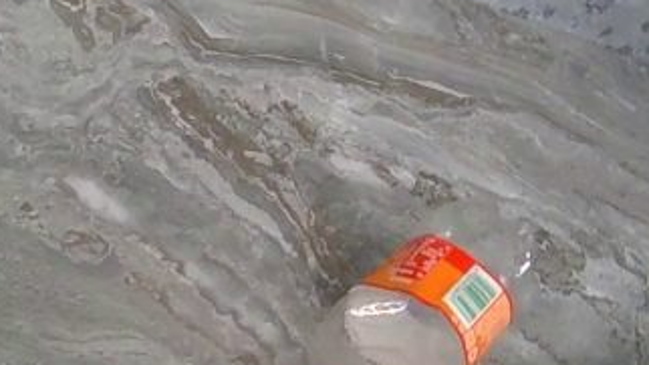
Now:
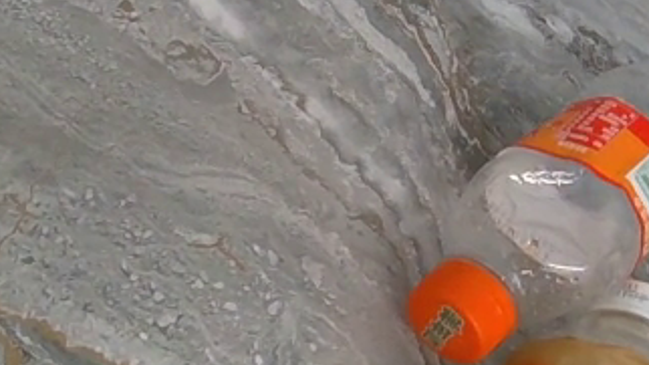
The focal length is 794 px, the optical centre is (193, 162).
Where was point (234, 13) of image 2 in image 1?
[118, 201]
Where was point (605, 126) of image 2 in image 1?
[426, 259]
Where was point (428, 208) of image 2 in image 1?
[298, 343]
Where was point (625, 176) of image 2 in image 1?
[442, 299]
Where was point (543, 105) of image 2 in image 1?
[392, 242]
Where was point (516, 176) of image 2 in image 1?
[356, 310]
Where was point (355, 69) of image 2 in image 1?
[225, 234]
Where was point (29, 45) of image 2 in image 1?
out of view
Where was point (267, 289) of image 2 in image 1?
out of view
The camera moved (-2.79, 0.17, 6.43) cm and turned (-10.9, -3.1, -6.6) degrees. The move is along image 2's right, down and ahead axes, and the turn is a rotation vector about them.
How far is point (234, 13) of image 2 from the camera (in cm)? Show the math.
In image 1: (118, 201)
Lens distortion: small
Corrected for the turn = (118, 201) rotated by (10.9, 3.1, 6.6) degrees = (165, 43)
Parallax in x = 165 - 234 = -69 px
Pixels from centre = 165 - 193 = -28 px
Depth = (focal length * move right - pixels from centre * move ahead) / parallax = (794 * (-2.79) - (-28) * 6.43) / (-69) = (-2215.26 - (-180.04)) / (-69) = -2035.22 / (-69) = 29.5 cm
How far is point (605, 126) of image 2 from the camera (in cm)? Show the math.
In image 1: (426, 259)
Lens distortion: small
Corrected for the turn = (426, 259) rotated by (10.9, 3.1, 6.6) degrees = (467, 137)
Parallax in x = 467 - 605 = -138 px
Pixels from centre = 467 - 193 = 274 px
Depth = (focal length * move right - pixels from centre * move ahead) / parallax = (794 * (-2.79) - 274 * 6.43) / (-138) = (-2215.26 - 1761.82) / (-138) = -3977.08 / (-138) = 28.8 cm
